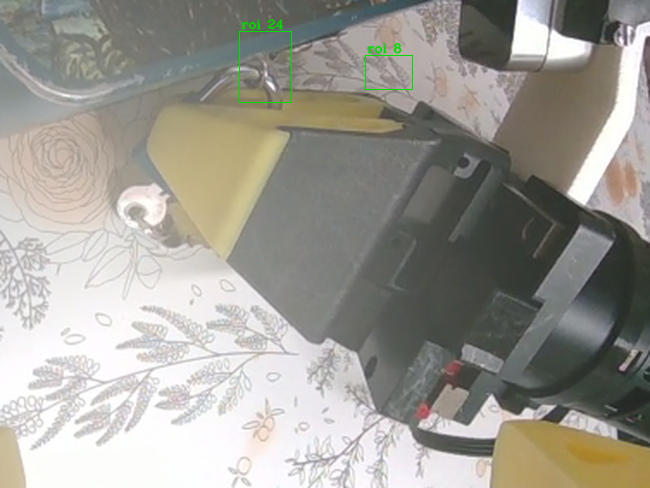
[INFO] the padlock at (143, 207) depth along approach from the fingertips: 4 inches
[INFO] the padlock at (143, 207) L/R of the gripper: left
